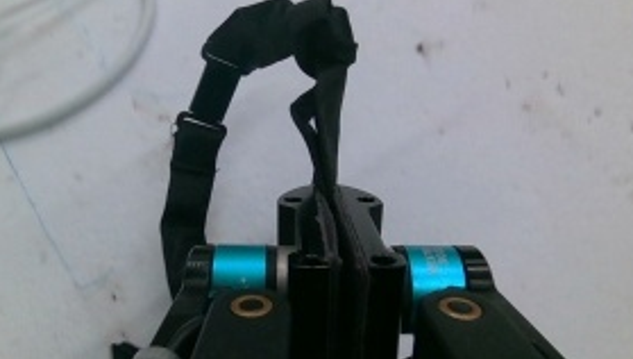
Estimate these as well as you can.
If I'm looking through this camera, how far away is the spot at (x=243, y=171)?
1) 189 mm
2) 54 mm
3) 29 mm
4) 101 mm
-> 1
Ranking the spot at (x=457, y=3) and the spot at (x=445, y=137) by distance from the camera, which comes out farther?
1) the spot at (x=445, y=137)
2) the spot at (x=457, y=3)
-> 2
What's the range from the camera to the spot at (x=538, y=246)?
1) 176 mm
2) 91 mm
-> 1
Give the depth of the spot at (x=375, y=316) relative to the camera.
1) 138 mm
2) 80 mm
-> 2
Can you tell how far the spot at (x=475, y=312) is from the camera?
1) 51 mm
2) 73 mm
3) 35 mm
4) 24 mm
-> 2
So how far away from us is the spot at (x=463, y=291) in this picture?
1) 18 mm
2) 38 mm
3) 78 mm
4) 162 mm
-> 3
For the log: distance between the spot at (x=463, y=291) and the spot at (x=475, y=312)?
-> 5 mm.
